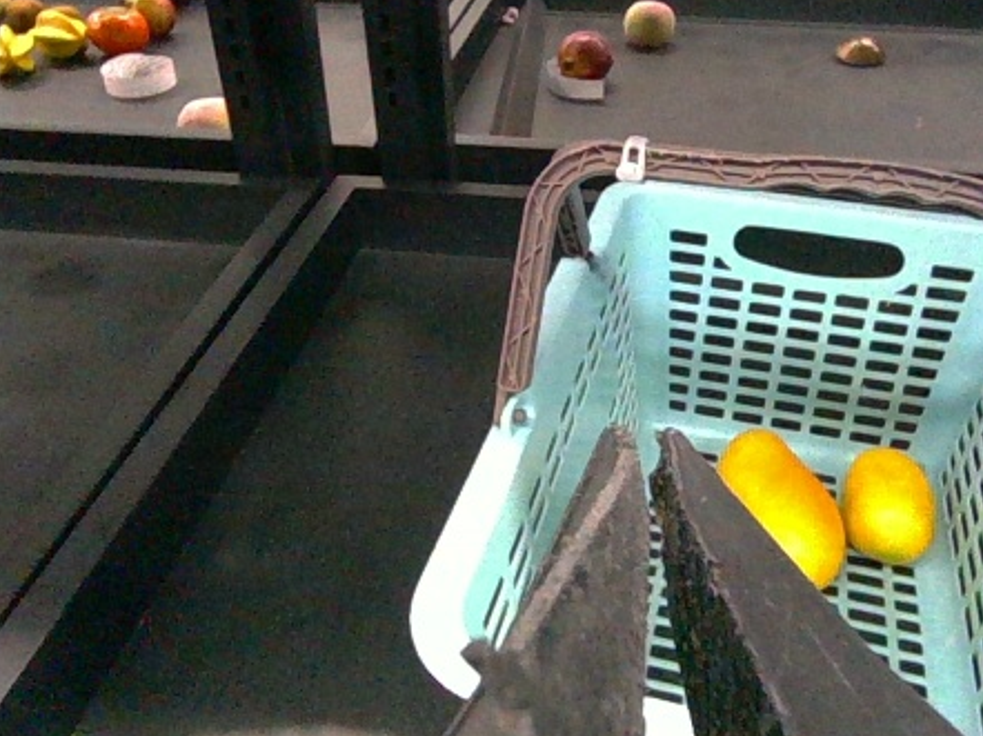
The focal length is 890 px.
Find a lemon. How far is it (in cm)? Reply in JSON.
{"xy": [761, 468], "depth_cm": 55.0}
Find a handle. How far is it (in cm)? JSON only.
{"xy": [554, 210], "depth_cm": 39.1}
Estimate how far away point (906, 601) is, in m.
0.535
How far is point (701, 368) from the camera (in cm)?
63.8
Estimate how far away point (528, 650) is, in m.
0.070
